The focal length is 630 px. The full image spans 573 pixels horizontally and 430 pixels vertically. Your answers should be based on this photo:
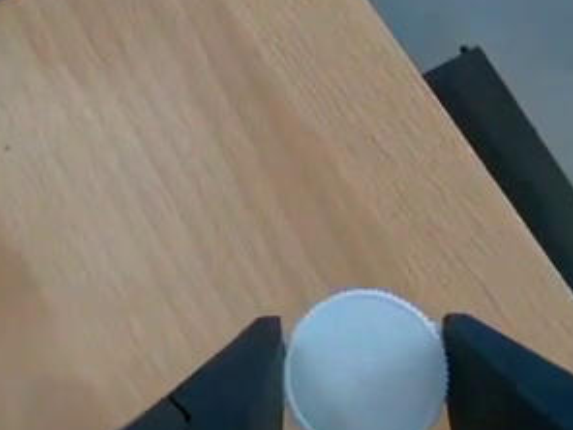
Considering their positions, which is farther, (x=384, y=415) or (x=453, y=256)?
(x=453, y=256)

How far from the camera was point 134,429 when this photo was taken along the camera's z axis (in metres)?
0.067

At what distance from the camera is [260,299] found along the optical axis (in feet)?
0.544

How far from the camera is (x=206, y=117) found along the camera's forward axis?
18.0cm

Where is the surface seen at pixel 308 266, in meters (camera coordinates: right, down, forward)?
(0.006, 0.014, 0.167)

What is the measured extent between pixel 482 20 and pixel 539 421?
4.330 ft

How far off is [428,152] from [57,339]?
112 millimetres

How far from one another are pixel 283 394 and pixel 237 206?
0.082m

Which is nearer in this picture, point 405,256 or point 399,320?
point 399,320

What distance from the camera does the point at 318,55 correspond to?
0.598 feet

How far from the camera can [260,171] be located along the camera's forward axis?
17.5cm

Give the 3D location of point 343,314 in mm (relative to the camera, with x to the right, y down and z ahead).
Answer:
(9, 16, 102)

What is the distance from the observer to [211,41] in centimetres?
18.6

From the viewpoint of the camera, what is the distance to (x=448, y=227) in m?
0.166

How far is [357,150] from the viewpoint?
0.572 feet

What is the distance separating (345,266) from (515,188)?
0.555 metres
